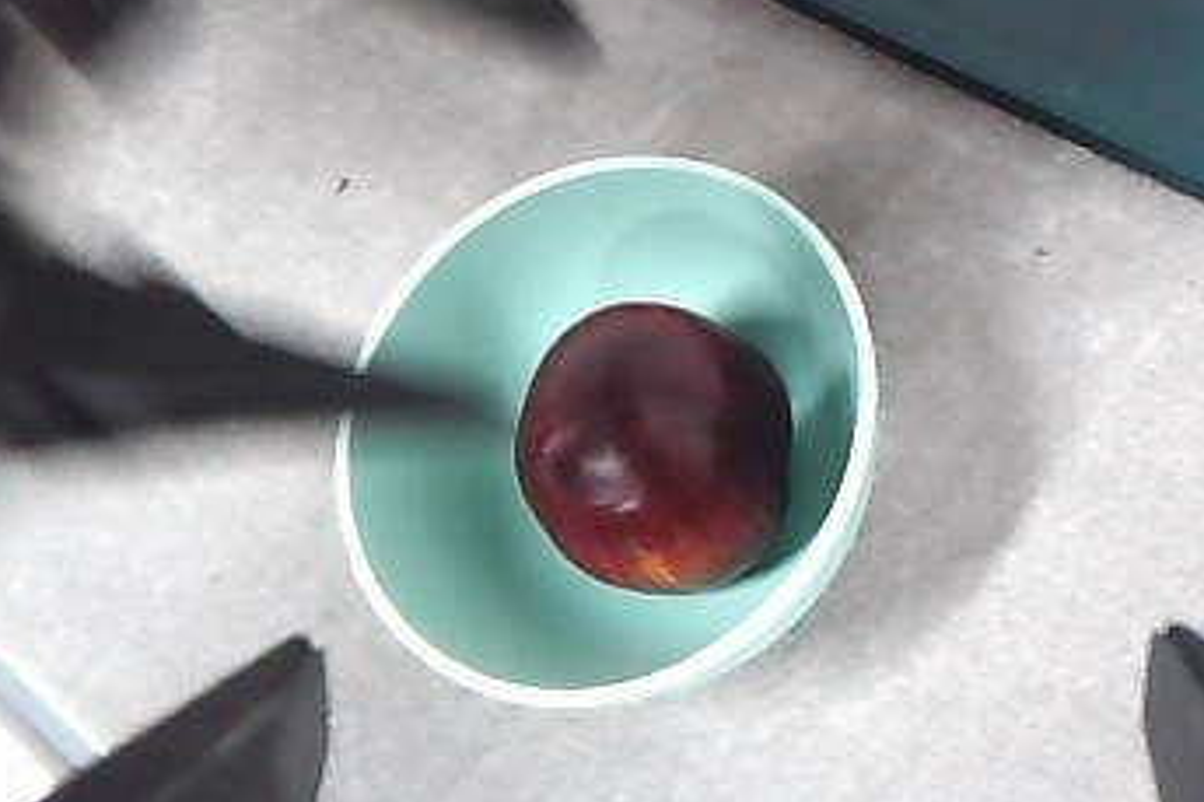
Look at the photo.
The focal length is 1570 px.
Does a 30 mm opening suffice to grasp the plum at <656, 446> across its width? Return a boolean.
false
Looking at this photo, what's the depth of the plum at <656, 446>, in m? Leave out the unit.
0.306
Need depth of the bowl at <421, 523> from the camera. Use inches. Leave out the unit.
13.2
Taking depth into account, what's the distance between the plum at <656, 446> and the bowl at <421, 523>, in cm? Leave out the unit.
6.1
